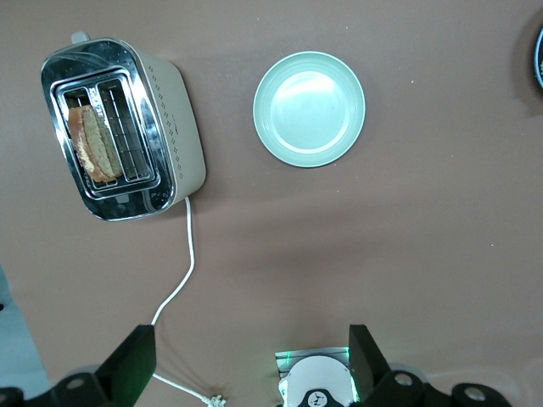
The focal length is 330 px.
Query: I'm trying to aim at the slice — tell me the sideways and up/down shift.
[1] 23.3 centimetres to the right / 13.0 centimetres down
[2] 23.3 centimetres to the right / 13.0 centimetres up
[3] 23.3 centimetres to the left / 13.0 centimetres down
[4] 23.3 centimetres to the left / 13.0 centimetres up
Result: 4
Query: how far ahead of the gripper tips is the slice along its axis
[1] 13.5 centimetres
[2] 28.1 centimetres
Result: 2
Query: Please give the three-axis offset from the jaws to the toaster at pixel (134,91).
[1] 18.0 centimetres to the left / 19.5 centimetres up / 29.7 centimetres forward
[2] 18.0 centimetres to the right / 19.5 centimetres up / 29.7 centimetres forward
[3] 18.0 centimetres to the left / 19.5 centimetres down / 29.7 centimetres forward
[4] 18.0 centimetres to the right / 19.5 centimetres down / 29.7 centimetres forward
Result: 1
